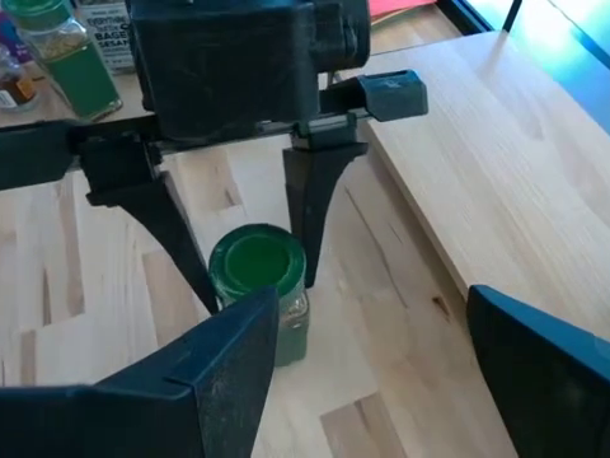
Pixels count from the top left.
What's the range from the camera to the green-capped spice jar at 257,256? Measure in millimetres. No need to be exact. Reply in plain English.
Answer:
Roughly 193 mm.
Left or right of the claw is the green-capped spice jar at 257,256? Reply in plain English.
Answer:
Left, no doubt.
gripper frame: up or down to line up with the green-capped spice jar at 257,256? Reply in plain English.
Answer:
The gripper should go down.
